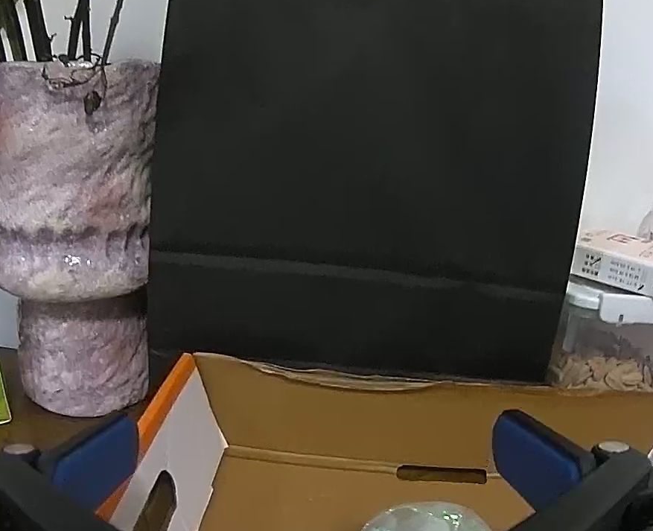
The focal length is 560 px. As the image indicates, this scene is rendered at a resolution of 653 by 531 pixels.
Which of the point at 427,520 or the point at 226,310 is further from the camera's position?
the point at 226,310

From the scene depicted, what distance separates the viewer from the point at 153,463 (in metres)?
0.24

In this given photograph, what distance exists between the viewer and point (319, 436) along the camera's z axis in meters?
0.33

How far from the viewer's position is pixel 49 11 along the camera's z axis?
1.243 feet

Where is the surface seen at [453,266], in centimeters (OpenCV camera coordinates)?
(7.4, 0.0, 31.7)

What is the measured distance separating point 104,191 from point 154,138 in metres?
0.04

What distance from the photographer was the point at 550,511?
73 millimetres

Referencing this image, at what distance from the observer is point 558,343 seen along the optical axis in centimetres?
34.5

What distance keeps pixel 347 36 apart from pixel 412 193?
95 mm

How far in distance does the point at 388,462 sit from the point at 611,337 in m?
0.17

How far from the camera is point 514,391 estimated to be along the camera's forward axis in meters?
0.31

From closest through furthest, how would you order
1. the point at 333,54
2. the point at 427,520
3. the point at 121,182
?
the point at 427,520 → the point at 333,54 → the point at 121,182

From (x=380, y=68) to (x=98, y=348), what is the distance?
0.25 meters

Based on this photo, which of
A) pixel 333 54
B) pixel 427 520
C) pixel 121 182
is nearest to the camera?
pixel 427 520

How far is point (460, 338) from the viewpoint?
32.7cm

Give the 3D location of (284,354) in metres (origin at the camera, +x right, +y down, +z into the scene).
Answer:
(-0.026, 0.054, 0.334)

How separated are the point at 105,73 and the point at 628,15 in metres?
0.40

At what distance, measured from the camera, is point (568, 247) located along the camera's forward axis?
1.009 ft

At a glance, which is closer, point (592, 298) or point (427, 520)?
point (427, 520)

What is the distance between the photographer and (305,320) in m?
0.33

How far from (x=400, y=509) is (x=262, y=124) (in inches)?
8.33

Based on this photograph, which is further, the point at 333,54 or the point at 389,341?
the point at 389,341

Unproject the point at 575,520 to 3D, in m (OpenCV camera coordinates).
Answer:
(0.037, 0.037, 0.070)
